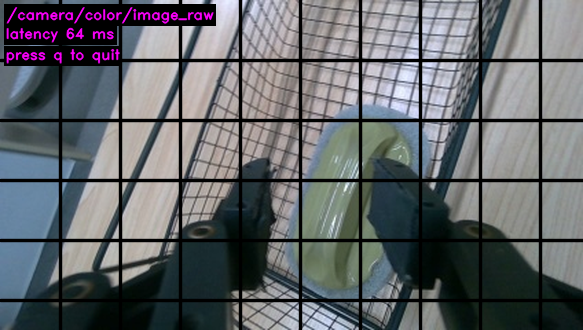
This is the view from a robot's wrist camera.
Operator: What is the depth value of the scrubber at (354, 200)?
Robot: Seen from the camera, the scrubber at (354, 200) lies at a depth of 181 mm.
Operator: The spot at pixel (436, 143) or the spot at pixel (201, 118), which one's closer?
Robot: Between the spot at pixel (201, 118) and the spot at pixel (436, 143), the one more in the foreground is the spot at pixel (436, 143).
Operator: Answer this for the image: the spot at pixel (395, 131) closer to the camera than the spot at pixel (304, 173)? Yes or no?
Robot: Yes.
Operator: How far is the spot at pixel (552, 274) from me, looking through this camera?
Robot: The distance between the lens and the spot at pixel (552, 274) is 177 mm.
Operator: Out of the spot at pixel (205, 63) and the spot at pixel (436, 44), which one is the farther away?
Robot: Depth comparison of the spot at pixel (205, 63) and the spot at pixel (436, 44): the farther is the spot at pixel (205, 63).
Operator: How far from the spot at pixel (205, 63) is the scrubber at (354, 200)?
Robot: Between the scrubber at (354, 200) and the spot at pixel (205, 63), the distance is 218 mm.
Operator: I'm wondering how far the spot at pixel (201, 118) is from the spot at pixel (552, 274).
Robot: Taking depth into account, the spot at pixel (552, 274) and the spot at pixel (201, 118) are 297 mm apart.
